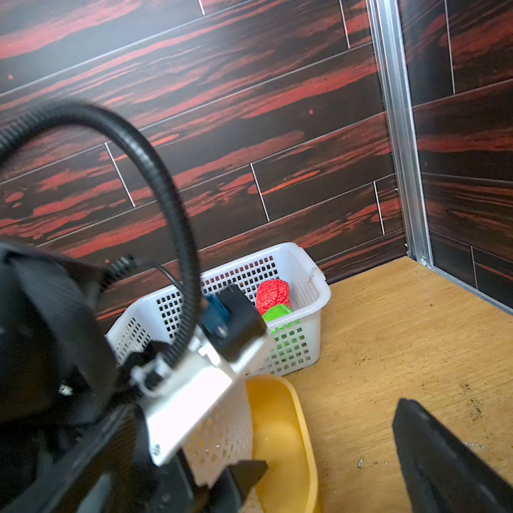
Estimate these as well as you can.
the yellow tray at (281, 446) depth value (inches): 12
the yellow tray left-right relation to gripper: right
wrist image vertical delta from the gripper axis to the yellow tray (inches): down: 9
